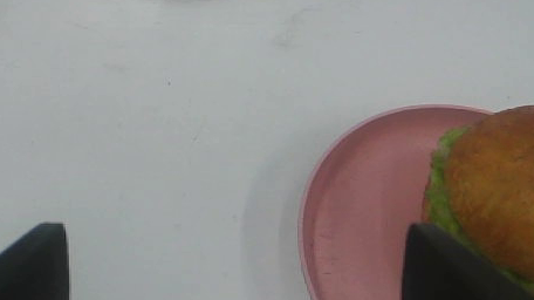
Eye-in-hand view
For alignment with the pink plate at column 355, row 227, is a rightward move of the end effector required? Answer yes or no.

yes

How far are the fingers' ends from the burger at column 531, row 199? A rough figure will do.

7 in

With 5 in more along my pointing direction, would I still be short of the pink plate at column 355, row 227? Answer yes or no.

yes

